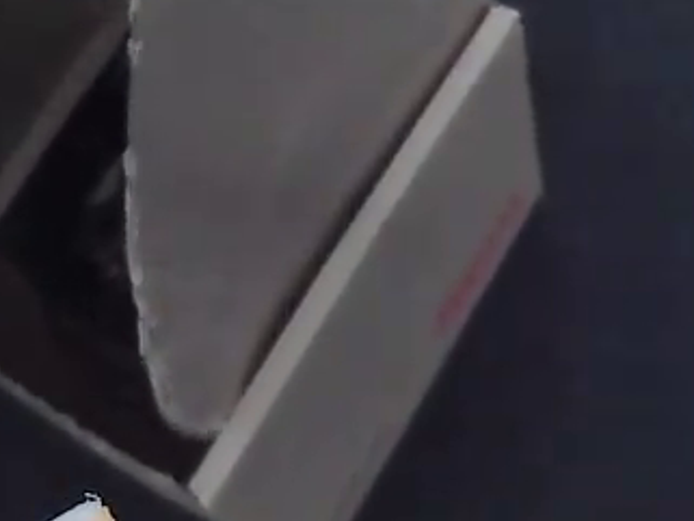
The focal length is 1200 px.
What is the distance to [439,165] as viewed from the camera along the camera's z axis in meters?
0.26

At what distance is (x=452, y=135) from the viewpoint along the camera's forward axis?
256mm

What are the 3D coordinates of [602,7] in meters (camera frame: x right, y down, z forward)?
(0.079, -0.082, 0.366)

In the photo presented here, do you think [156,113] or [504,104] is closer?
[156,113]

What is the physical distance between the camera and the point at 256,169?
21.0 centimetres

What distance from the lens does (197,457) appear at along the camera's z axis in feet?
0.76

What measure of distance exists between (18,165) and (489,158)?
0.17 meters

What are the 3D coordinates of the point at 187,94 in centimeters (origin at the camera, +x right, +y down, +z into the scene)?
(-2.6, -2.7, 18.5)

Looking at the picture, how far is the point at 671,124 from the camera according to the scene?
342mm

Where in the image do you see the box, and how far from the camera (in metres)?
(359, 359), 0.262 metres

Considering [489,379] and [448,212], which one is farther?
[489,379]

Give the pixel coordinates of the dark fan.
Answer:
[70,221]

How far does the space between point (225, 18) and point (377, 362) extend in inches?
4.39

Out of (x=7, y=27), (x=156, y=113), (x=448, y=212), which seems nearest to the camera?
(x=156, y=113)

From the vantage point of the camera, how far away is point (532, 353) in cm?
32.1

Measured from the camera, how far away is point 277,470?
0.803 ft

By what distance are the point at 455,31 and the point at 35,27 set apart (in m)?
0.17

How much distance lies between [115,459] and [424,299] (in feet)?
0.30

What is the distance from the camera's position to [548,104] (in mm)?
354
